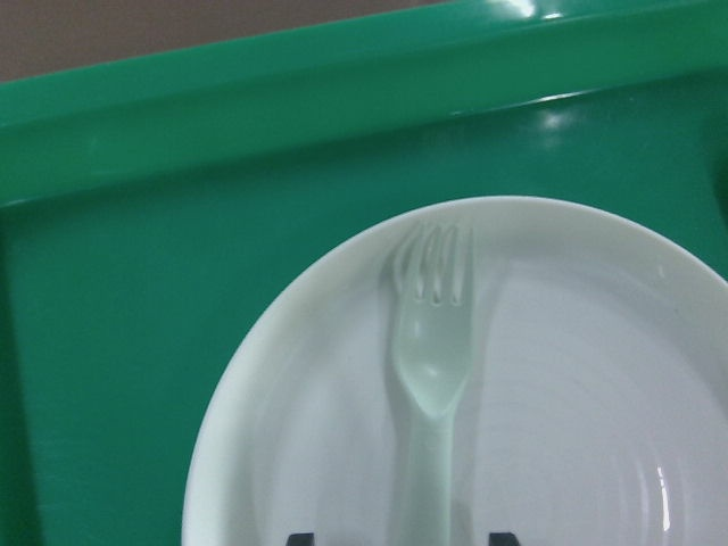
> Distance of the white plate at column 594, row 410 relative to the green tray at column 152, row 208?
15.5 cm.
